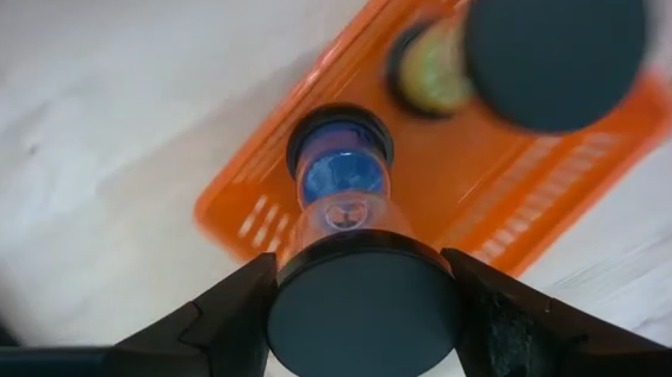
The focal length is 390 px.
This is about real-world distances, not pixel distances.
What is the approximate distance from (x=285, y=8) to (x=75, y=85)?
0.346ft

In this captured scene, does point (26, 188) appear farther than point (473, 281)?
Yes

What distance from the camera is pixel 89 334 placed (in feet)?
0.674

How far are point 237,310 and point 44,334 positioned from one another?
20.4cm

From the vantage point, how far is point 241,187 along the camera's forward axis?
0.194m

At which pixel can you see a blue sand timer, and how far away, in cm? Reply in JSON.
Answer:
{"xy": [342, 217], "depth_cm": 9.3}

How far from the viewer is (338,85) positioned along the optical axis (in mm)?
188

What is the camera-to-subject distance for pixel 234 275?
8.7cm

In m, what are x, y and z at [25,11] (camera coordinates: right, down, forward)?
(-0.140, -0.080, 0.172)

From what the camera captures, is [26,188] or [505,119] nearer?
[505,119]

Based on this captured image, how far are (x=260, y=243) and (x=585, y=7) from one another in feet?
0.528

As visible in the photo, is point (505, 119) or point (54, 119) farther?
point (54, 119)

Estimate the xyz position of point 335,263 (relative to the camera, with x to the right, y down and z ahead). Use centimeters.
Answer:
(0.0, 1.5, 7.8)

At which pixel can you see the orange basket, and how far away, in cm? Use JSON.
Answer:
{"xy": [255, 211], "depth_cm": 19.6}

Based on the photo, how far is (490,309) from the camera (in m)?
0.078

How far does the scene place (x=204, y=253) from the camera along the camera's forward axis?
0.201 meters

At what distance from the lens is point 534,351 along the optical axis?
6.4 cm

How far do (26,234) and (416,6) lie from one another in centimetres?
22.5

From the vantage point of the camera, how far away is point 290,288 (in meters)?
0.079
